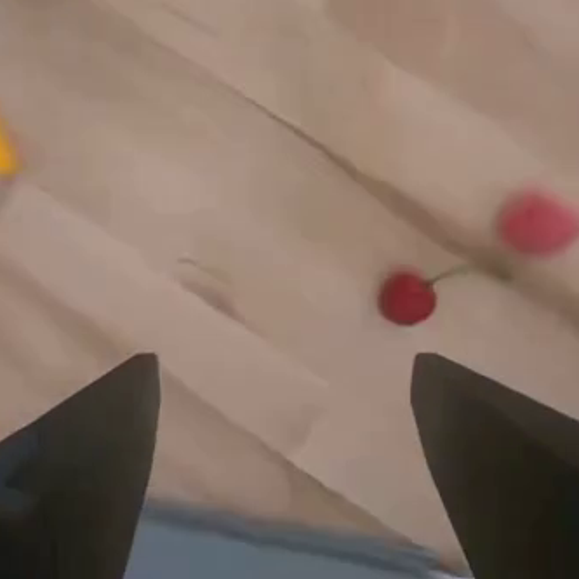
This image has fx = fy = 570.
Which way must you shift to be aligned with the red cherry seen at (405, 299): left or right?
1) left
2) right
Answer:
2) right
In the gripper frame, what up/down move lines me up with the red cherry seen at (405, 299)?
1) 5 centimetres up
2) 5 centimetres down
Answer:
2) 5 centimetres down
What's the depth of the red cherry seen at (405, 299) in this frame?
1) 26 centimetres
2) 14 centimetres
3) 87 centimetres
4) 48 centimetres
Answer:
1) 26 centimetres
